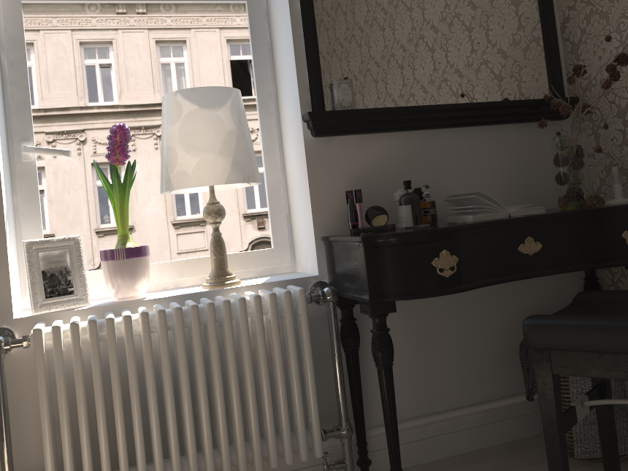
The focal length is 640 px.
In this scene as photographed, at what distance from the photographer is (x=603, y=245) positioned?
6.80 feet

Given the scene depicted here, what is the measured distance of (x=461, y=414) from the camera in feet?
7.70

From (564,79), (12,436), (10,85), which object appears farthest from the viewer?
(564,79)

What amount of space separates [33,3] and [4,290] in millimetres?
986

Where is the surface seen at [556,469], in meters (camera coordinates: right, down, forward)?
(0.59, 0.57, 1.63)

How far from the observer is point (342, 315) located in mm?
2168

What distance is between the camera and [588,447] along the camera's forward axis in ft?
6.94

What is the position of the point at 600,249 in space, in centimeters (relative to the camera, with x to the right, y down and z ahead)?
(91, 4, 207)

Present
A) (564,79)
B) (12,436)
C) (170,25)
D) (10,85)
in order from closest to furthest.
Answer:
1. (12,436)
2. (10,85)
3. (170,25)
4. (564,79)

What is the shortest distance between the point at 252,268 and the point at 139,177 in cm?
52

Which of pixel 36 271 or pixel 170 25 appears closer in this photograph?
pixel 36 271

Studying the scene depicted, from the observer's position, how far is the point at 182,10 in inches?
90.6

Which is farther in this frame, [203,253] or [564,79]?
[564,79]

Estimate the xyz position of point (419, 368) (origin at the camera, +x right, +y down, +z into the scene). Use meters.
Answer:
(0.37, 0.47, 2.32)

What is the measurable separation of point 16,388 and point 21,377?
0.10 feet

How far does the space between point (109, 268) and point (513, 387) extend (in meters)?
1.51

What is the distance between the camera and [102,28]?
2212 mm

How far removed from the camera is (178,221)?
2.30 metres

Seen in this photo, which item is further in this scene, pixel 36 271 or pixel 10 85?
pixel 10 85

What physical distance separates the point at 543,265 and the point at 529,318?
0.47m

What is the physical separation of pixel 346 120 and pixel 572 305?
92 cm

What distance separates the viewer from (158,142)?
7.46 ft

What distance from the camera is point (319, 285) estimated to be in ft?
7.19
